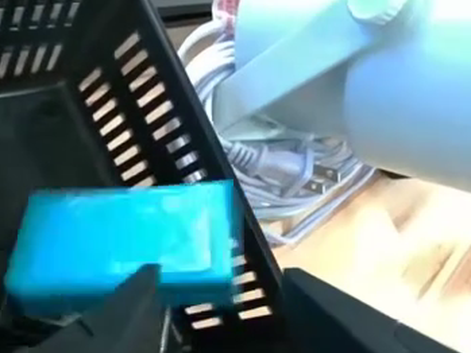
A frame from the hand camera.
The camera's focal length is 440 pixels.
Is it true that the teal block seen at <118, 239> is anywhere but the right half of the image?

yes

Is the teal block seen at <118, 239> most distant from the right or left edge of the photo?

right

